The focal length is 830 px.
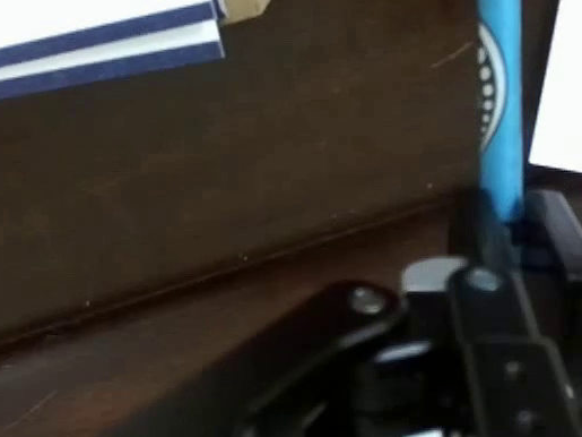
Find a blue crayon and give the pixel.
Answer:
(501,60)

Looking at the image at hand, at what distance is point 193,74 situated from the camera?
0.244m

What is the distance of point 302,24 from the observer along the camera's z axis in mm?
232

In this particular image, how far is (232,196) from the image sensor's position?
0.867 ft

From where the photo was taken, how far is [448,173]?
0.250m

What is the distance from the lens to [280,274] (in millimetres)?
269

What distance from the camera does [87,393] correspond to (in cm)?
28.0

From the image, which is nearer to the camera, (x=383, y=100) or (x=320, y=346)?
(x=320, y=346)

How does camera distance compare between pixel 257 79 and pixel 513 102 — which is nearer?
pixel 513 102

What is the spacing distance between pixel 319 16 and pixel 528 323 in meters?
0.138

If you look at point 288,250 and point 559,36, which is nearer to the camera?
point 559,36

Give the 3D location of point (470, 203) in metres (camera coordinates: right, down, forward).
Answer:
(0.035, -0.003, 0.158)

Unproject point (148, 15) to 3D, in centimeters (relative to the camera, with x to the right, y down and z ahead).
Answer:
(-3.5, -5.1, 20.7)

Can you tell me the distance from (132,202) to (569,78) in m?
0.140

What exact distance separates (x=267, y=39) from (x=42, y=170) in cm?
8.6

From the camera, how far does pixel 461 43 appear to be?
229mm

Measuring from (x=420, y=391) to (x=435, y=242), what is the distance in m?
0.131

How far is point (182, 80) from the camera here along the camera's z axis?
24.5 cm
